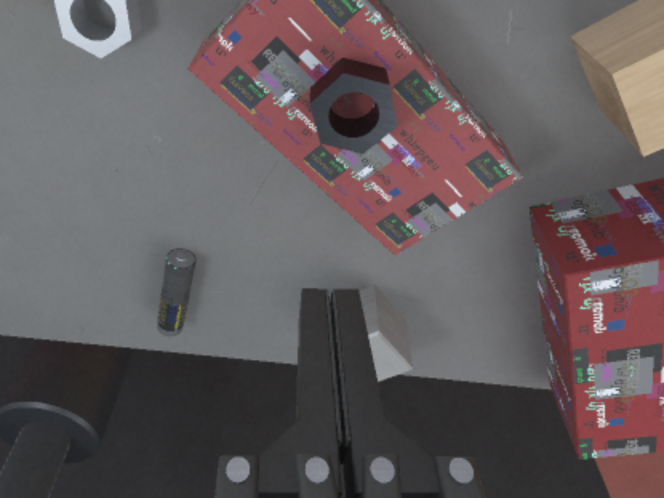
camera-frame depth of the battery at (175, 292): 32.5 cm
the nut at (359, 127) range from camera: 22.5 cm
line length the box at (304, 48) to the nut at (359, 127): 4.0 cm
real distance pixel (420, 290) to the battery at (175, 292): 15.4 cm
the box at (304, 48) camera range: 21.0 cm
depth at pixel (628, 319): 28.4 cm
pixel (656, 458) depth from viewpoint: 213.6 cm
